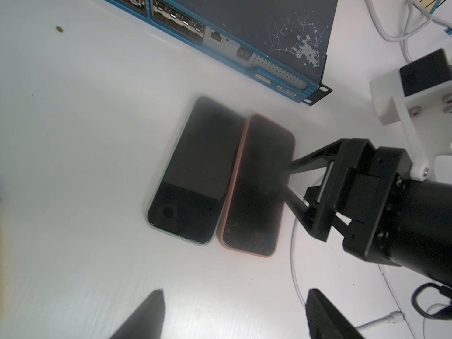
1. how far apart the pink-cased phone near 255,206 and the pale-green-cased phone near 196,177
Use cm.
7.5 centimetres.
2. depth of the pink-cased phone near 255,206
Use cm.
23.6 centimetres.
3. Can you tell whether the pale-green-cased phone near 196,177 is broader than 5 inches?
No.
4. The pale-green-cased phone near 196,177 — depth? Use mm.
219 millimetres.
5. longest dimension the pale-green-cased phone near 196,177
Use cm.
14.7 centimetres.
